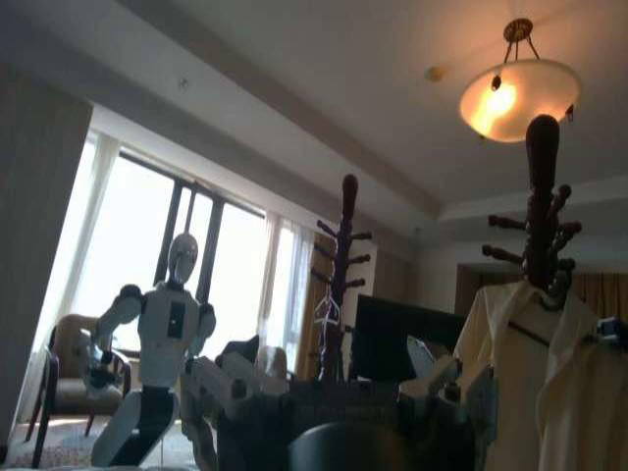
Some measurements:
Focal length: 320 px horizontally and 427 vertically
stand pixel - 542,197
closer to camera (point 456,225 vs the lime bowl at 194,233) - Lime bowl not found
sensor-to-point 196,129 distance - 3.34 m
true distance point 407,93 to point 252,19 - 1.27 m
